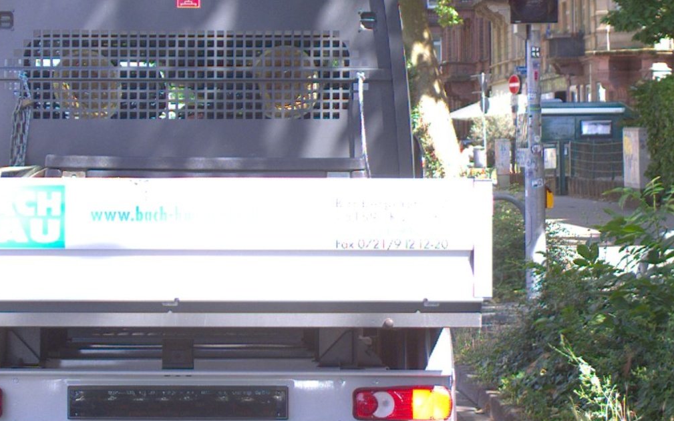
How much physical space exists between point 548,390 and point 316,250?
208 inches

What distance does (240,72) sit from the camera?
32.4ft

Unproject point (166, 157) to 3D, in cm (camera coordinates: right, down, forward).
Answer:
(-74, -23, 990)

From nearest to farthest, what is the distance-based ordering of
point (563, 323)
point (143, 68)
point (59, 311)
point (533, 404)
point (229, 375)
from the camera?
1. point (59, 311)
2. point (229, 375)
3. point (143, 68)
4. point (533, 404)
5. point (563, 323)

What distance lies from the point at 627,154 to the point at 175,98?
45.0m

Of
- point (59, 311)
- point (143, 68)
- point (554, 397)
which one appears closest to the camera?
point (59, 311)

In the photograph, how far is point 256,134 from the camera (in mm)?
9933

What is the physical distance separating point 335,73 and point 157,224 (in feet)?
8.67

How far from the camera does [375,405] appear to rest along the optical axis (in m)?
7.94

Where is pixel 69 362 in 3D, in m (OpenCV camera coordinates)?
(-1.08, 0.61, 9.25)

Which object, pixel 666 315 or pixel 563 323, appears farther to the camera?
pixel 563 323

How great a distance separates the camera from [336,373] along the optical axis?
8.57 meters

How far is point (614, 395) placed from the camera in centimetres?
1000

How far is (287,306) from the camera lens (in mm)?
7500

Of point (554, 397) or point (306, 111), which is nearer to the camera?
point (306, 111)

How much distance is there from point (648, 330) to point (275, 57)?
2924mm

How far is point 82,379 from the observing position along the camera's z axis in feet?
28.8

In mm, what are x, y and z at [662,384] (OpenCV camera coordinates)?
(1550, 825, 10997)

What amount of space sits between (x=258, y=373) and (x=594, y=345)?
4.06m

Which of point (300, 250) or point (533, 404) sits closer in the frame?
point (300, 250)

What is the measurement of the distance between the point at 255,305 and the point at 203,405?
23.7 inches

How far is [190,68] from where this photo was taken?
989cm

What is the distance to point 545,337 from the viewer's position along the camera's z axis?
13.3 meters
